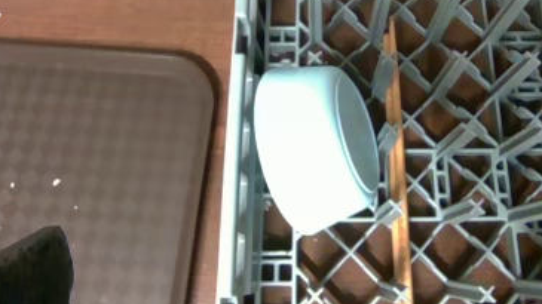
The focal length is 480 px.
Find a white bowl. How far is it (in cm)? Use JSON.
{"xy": [318, 152], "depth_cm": 29.3}
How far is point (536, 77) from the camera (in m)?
0.420
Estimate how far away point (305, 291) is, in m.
0.373
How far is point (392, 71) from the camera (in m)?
0.391
